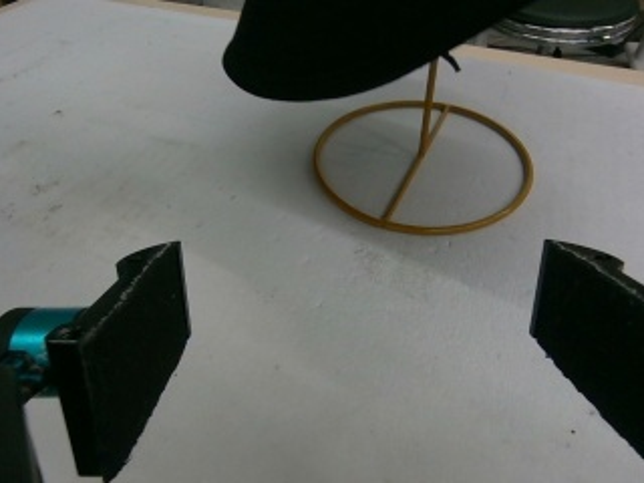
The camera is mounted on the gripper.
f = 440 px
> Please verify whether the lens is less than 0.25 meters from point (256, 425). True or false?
True.
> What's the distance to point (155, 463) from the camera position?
0.189 meters.
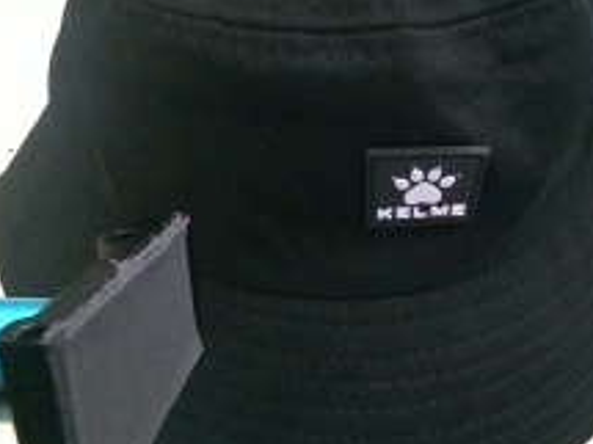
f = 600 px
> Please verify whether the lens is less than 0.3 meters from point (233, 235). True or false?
True.
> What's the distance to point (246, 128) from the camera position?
0.152 meters.
